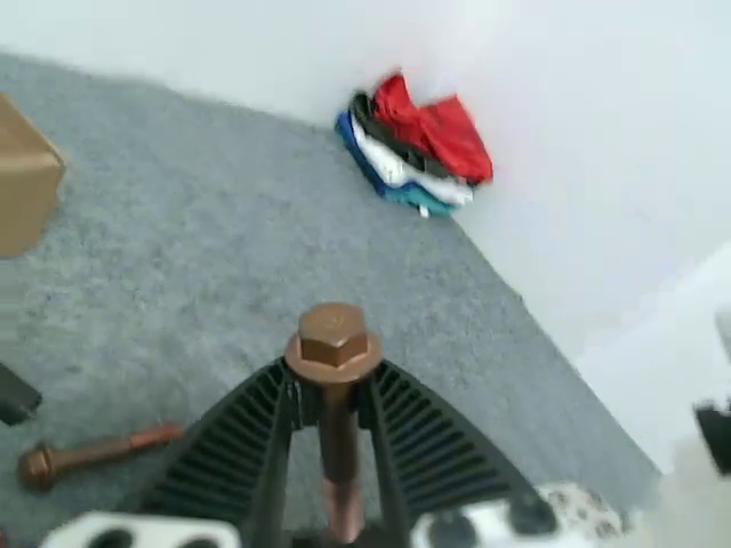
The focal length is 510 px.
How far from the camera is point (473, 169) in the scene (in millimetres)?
686

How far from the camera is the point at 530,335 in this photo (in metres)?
0.641

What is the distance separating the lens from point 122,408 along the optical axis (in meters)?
0.278

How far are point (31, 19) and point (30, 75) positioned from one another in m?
0.043

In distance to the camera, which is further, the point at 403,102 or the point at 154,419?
the point at 403,102

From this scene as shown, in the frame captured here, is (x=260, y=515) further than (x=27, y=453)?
No

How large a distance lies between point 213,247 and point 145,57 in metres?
0.214

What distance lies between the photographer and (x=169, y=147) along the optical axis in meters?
0.456

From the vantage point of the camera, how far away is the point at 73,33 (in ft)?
1.411

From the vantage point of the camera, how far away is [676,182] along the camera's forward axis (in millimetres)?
564

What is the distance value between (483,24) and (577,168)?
0.774 ft

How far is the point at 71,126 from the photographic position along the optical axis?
40.0 cm

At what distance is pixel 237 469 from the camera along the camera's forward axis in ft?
0.291

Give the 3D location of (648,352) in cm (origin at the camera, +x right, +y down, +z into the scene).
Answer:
(32.9, 9.0, 59.9)

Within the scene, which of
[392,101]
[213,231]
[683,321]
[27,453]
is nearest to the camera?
[27,453]

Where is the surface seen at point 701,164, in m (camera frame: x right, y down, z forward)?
(0.357, -0.116, 0.546)
